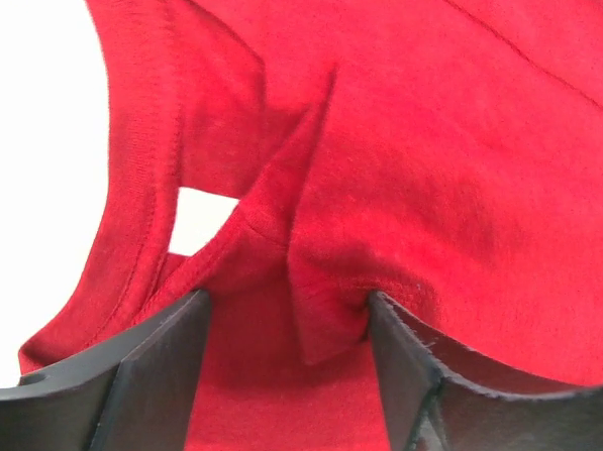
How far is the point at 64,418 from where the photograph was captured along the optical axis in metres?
0.064

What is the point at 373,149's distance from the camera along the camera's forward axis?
13.2cm

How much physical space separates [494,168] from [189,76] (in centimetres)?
10.9

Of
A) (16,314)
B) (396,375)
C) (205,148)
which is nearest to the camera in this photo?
(396,375)

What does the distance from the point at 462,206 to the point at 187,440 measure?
0.134m

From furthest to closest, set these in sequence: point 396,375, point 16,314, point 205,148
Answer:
point 16,314 → point 205,148 → point 396,375

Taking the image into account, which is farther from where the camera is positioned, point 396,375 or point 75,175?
point 75,175

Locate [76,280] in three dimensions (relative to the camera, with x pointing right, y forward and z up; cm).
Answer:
(-8.7, 15.2, -2.1)

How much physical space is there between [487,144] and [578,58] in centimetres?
4.3

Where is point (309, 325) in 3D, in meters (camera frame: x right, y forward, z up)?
(0.003, 0.141, -0.036)

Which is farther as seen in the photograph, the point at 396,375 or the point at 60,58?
the point at 60,58

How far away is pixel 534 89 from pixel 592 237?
60 mm

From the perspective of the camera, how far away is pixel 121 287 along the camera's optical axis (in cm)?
13.8

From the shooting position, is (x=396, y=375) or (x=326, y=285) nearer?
(x=396, y=375)

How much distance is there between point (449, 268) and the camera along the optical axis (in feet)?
0.471

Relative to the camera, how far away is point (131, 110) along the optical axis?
12.8 cm

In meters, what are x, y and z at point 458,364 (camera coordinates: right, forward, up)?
(0.032, 0.078, -0.028)

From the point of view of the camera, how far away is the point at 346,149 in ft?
0.433

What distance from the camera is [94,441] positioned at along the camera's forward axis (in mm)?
73

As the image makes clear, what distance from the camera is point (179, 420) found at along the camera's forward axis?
0.120 m

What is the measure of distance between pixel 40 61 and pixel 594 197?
0.673ft

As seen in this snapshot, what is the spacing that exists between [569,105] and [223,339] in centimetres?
15.0

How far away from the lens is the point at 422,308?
143 millimetres
